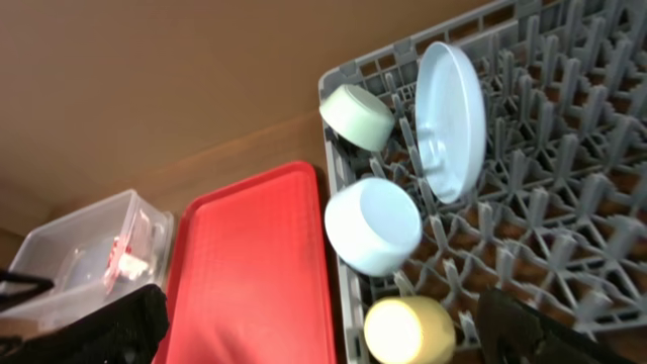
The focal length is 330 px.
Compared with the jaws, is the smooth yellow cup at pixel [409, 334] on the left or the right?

right

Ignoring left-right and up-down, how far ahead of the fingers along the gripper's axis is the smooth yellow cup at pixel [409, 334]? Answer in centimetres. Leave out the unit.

13.7

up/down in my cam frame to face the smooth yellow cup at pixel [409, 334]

down

